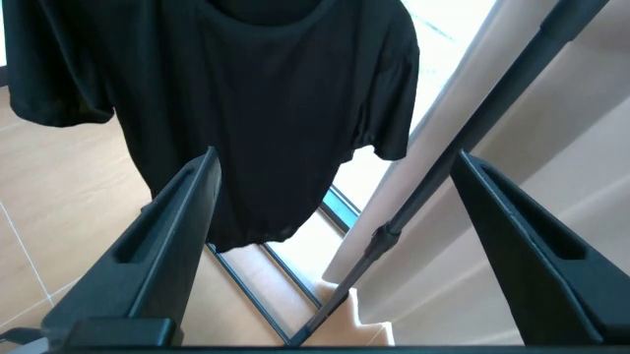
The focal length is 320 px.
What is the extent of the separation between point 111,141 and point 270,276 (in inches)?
35.24

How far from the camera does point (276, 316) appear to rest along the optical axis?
3.655ft

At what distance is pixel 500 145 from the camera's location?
1.557 feet

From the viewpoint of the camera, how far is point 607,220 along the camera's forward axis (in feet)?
1.412

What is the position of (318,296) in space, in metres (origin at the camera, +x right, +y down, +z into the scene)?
(0.011, 0.439, 1.180)

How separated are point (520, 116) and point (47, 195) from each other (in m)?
1.475

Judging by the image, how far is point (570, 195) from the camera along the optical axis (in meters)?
0.445

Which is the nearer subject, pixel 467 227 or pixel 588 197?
pixel 588 197

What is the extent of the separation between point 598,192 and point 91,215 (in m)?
1.409

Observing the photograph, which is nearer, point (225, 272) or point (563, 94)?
point (563, 94)

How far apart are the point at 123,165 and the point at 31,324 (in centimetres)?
60.9

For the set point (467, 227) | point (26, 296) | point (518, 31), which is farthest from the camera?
point (26, 296)

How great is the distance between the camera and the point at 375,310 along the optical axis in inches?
42.20

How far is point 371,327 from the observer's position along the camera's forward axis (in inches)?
44.51

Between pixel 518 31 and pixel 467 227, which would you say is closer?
pixel 518 31

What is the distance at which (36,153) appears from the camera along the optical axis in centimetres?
123.9

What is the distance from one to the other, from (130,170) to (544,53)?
4.626 feet

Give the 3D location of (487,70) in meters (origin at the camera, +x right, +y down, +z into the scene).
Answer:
(0.228, -0.144, 0.418)

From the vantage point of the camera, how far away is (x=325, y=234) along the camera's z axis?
1.335m

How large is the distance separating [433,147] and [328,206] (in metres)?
0.863

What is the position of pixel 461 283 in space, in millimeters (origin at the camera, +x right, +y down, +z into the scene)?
(347, 251, 755)

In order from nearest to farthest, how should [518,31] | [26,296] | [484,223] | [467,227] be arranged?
1. [484,223]
2. [518,31]
3. [467,227]
4. [26,296]

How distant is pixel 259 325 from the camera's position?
1.076 metres
